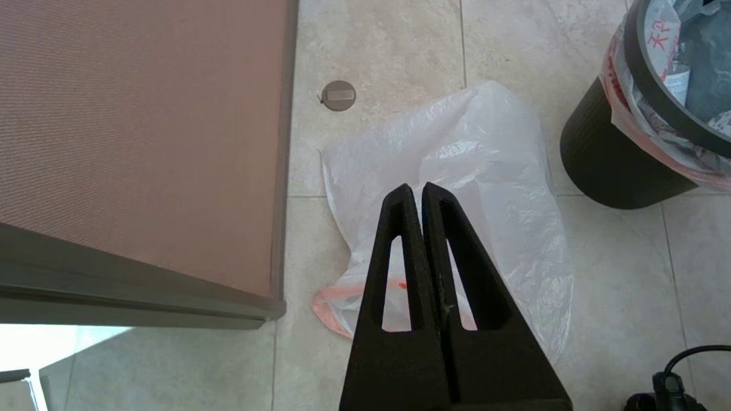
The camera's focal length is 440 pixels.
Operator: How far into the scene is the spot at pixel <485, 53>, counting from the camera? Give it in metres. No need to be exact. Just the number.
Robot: 0.81
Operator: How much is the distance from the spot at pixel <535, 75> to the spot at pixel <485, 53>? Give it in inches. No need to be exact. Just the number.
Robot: 4
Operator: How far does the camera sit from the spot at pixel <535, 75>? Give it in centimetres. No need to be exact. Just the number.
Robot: 79
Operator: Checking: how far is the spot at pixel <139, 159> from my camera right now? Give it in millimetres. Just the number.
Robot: 305
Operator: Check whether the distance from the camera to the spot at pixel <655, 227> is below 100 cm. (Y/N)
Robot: Y
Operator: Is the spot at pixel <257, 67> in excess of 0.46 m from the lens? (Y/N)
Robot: Y
